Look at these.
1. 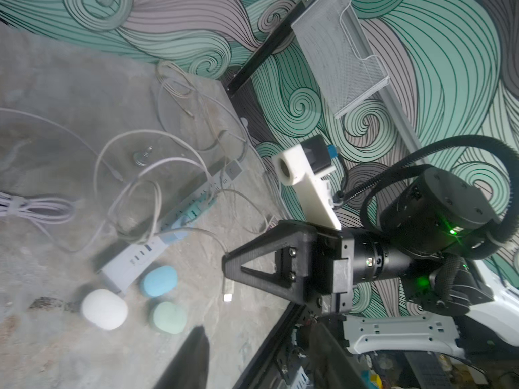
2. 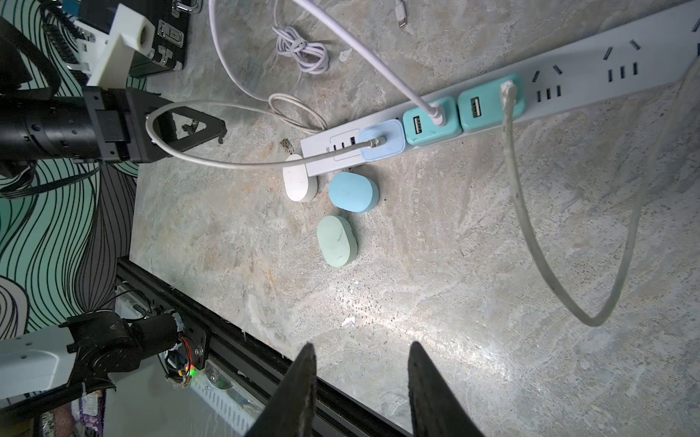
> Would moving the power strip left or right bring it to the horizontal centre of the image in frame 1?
right
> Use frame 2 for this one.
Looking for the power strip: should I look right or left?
right
